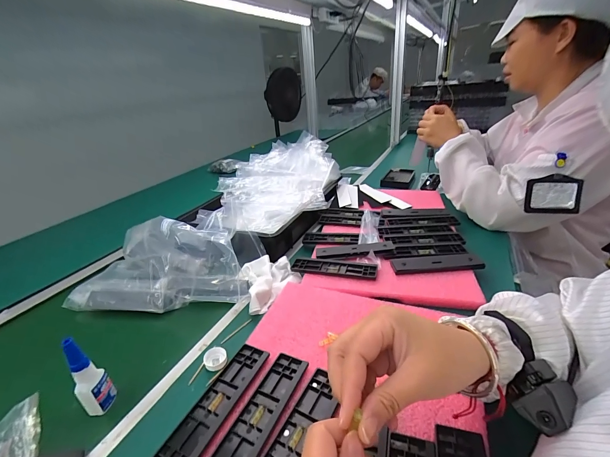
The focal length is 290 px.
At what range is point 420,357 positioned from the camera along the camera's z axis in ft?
0.725

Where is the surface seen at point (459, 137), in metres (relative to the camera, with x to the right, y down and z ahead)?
(0.394, -0.233, 0.750)

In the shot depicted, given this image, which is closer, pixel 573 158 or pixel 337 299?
pixel 337 299

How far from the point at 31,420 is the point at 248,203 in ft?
1.612

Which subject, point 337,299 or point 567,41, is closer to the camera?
point 337,299

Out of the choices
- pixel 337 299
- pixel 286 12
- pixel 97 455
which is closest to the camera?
pixel 97 455

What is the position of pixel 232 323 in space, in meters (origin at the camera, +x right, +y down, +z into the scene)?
(-0.116, 0.153, 0.473)

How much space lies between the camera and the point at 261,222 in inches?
24.96

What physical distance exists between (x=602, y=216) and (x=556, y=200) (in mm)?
184

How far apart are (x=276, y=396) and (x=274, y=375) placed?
0.027 m

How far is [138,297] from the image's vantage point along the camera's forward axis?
546 mm

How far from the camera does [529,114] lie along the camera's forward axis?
0.784 metres

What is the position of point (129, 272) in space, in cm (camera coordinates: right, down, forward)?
(-39.0, 9.8, 65.3)

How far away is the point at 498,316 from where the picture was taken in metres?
0.291

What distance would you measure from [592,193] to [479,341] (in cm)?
60.2

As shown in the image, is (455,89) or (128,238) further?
(455,89)

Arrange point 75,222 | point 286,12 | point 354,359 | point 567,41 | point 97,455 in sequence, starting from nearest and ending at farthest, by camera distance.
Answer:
point 354,359
point 97,455
point 567,41
point 75,222
point 286,12

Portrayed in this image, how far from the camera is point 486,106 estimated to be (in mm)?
1554

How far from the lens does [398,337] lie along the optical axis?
0.228m

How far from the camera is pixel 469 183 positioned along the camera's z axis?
69.5cm

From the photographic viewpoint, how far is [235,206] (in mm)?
702

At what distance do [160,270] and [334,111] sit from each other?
2.335 m

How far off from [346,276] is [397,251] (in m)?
0.128
